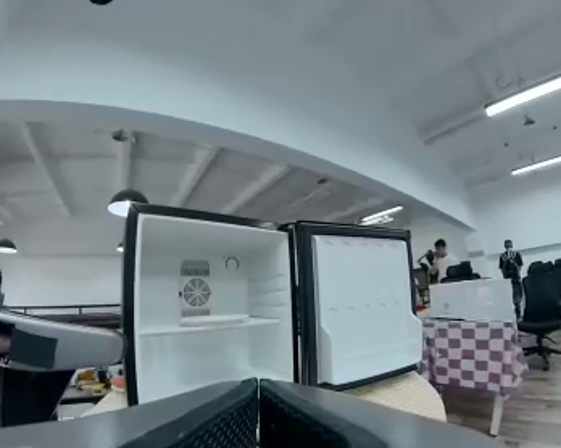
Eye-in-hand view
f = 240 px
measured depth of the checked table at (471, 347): 1178 millimetres
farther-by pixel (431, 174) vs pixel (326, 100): 1322 millimetres
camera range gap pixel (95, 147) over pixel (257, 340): 2128 millimetres
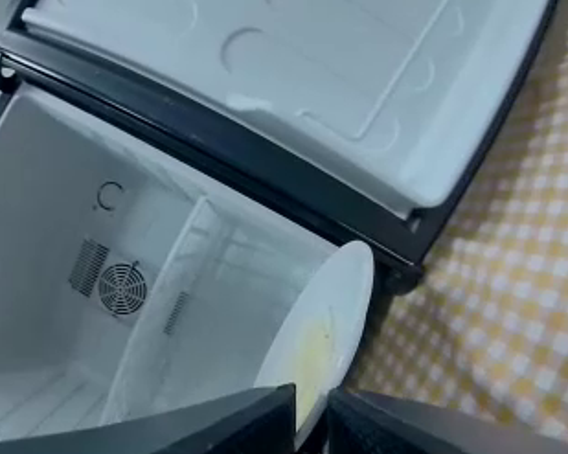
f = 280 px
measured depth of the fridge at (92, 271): 416 millimetres
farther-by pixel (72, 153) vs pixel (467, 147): 194 millimetres
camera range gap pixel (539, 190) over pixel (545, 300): 37 millimetres
